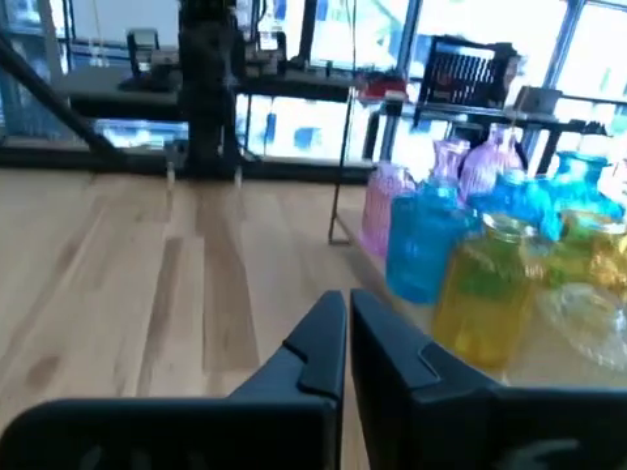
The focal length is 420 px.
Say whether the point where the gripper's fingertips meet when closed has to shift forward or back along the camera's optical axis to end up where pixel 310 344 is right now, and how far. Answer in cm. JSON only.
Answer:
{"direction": "back", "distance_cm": 3.5}

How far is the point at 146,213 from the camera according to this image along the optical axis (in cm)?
56.1

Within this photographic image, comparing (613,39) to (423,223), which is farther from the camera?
(613,39)

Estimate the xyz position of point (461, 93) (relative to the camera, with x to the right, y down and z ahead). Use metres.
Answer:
(0.857, -0.820, 2.467)

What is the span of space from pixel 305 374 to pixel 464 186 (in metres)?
0.410

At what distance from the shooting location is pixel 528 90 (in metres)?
2.895

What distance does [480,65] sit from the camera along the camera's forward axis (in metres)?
2.442

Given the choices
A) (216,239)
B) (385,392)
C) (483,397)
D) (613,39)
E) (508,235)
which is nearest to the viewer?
(483,397)

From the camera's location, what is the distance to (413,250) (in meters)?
0.355

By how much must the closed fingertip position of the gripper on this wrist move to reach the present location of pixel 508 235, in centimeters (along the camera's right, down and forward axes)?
(11.3, -1.9, 15.7)

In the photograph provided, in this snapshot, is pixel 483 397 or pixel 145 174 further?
pixel 145 174

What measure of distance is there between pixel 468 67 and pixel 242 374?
253.4 centimetres

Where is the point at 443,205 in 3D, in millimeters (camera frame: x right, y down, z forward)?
(105, -24, 345)

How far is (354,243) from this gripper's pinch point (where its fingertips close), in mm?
364

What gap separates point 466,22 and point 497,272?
4006 millimetres

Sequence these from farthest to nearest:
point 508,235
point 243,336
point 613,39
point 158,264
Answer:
point 613,39
point 158,264
point 243,336
point 508,235

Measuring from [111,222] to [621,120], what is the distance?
5219 millimetres

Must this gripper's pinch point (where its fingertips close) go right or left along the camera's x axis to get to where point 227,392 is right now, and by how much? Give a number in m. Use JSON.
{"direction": "left", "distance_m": 0.069}

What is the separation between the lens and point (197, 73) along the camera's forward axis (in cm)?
48.2

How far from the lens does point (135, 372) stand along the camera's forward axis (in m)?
0.304

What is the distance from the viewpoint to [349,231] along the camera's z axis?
1.593 feet

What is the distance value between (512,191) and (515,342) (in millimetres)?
150

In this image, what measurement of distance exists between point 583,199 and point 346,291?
23.0 cm

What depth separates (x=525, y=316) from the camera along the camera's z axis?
26.4cm

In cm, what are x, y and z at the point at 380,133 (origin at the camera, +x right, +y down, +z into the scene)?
(46.7, -70.3, 296.3)

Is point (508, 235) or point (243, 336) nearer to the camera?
point (508, 235)

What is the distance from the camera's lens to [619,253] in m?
0.300
